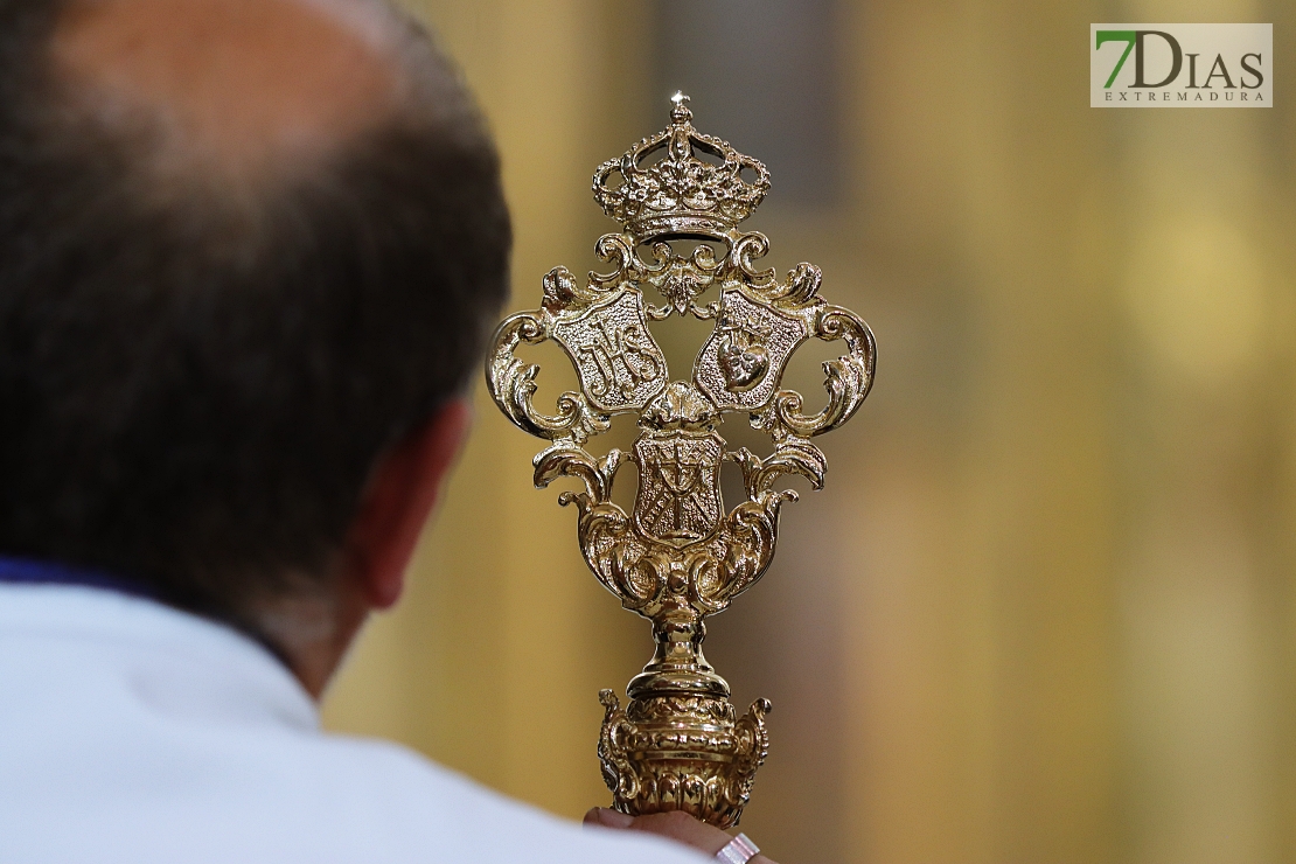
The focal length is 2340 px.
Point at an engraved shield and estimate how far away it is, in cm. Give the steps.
Pixel: (745, 353)
Endpoints: (717, 405), (770, 308)
Apparent size = sqrt((770 - 717)^2 + (405 - 308)^2) = 111 px
True size ≈ 4.0 cm
Distance from the camera = focal length * true size / apparent size = 2340 * 4.0 / 111 = 84.3 cm
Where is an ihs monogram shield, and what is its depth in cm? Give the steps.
Pixel: (614, 353)
Endpoints: (592, 307), (640, 406)
Apparent size = sqrt((640 - 592)^2 + (406 - 307)^2) = 110 px
True size ≈ 4.1 cm
Distance from the camera = focal length * true size / apparent size = 2340 * 4.1 / 110 = 87.2 cm
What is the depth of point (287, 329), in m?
0.482
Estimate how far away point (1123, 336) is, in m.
0.976
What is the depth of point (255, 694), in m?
0.481
